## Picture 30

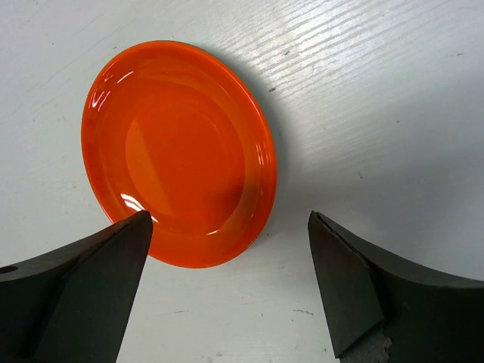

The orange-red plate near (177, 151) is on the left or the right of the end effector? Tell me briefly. Confirmed: left.
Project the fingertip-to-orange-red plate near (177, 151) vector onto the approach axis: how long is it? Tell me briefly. Close to 6.9 centimetres.
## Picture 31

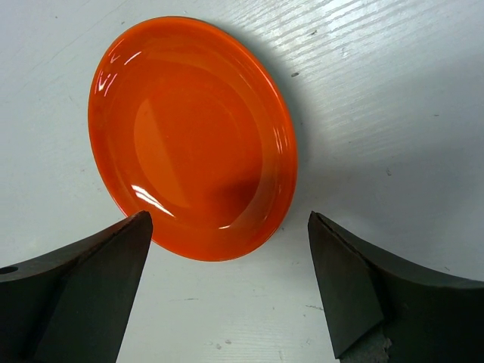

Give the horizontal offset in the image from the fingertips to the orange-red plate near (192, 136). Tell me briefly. Estimate: 2.7 centimetres to the left.
